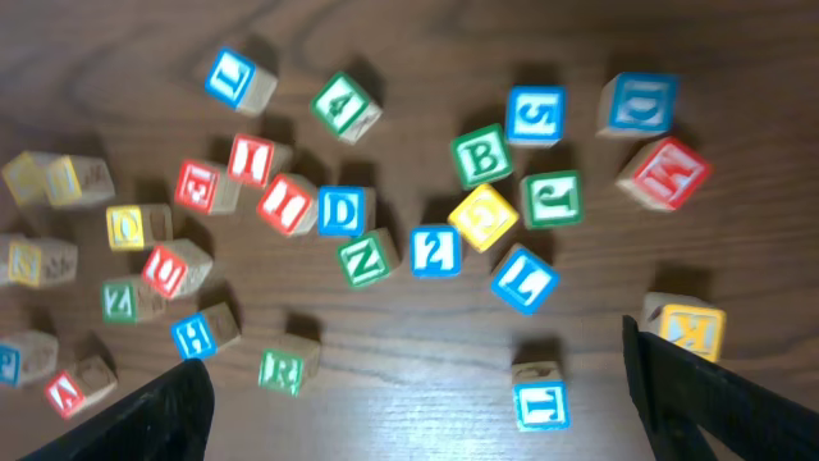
How far away does the yellow cube @ (x=484, y=215) sit from the point where this was shot (cm)?
Approximately 24.7 cm.
Estimate the blue block @ (x=433, y=238)'s real width, not how big it looks in the image. (in cm)
It's about 3.1 cm across.
How wide is the blue-faced cube @ (x=535, y=108) from the gripper's point of view (cm)?
I'd put it at 3.1 cm.
Length of the straight line joining the wooden cube @ (x=288, y=369) and the blue block @ (x=433, y=238) (cm)?
Around 13.4 cm, point to point.
